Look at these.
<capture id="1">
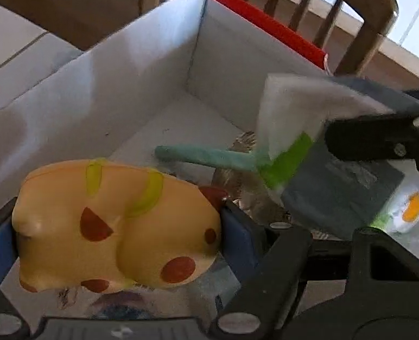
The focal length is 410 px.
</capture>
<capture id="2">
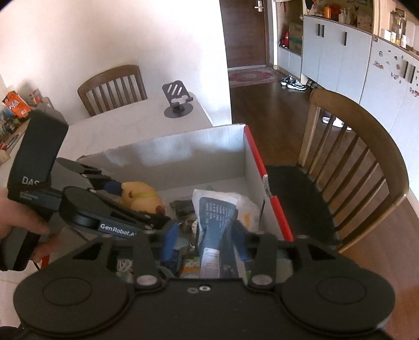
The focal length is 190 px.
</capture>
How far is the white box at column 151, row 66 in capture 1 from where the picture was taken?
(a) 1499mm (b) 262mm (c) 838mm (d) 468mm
b
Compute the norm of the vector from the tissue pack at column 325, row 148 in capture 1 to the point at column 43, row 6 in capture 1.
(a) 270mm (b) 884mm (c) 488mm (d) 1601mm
d
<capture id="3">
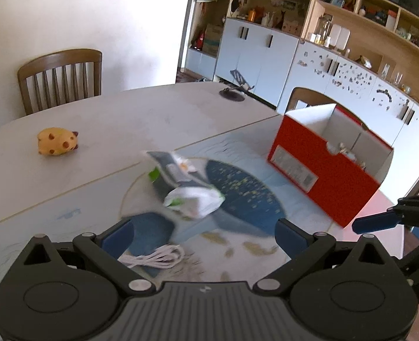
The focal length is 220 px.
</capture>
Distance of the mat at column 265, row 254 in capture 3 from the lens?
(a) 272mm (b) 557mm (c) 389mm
a
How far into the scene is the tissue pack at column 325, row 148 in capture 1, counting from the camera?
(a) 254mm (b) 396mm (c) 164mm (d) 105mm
c
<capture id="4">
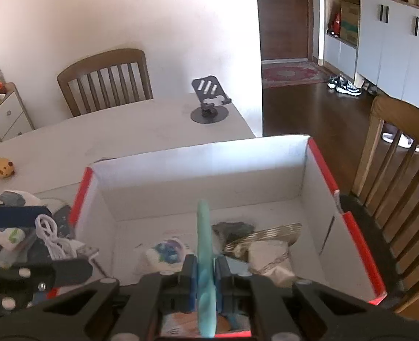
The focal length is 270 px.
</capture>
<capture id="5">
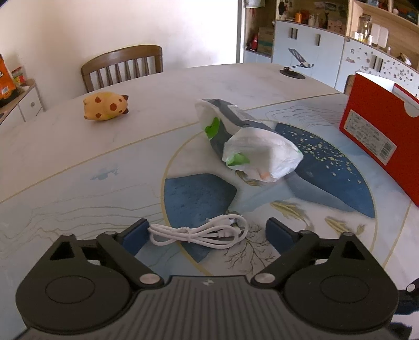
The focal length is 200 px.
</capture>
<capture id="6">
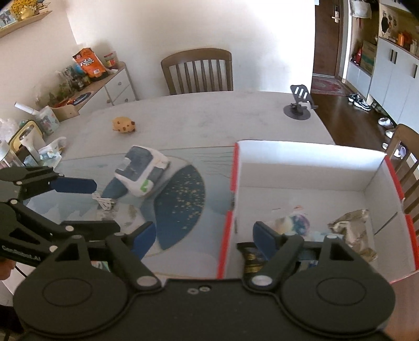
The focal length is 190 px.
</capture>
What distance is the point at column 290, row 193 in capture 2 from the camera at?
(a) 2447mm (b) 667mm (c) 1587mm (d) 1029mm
b
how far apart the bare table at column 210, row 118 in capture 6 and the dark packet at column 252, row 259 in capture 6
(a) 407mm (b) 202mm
a
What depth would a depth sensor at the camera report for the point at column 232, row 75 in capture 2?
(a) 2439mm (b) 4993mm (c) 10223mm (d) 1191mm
a
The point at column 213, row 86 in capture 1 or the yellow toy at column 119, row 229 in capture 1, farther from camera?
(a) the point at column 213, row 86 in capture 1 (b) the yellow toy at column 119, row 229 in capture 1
a
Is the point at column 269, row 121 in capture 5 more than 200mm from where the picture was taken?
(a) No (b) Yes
b
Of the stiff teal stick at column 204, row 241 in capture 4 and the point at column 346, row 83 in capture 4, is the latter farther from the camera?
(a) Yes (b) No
a
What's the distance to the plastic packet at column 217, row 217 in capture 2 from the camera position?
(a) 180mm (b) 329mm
a
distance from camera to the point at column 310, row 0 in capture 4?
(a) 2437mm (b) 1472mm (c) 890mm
a
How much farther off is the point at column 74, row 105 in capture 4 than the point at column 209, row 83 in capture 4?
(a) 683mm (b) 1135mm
a
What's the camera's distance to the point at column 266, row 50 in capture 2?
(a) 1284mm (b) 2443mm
b
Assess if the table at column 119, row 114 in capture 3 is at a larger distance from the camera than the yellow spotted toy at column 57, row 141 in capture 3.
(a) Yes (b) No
a
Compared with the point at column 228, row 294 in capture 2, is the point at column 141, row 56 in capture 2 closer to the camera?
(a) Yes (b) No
b
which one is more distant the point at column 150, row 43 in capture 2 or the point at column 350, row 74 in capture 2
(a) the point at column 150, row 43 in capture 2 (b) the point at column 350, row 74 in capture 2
b
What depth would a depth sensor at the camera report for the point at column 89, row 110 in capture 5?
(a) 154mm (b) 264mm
b
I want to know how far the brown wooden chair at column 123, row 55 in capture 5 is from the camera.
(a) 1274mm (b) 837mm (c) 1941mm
b
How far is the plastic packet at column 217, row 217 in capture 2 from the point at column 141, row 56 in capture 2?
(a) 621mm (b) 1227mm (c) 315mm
b
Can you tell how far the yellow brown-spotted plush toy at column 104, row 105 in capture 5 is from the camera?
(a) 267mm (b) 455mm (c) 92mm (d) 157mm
a
